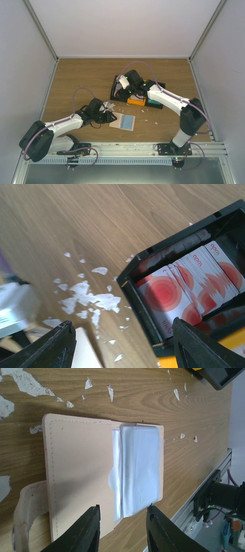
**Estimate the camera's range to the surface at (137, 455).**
164 millimetres

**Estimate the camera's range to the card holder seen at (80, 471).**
114 millimetres

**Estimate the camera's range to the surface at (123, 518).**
174 millimetres

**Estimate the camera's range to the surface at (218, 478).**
462 millimetres

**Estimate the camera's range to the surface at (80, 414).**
120 millimetres

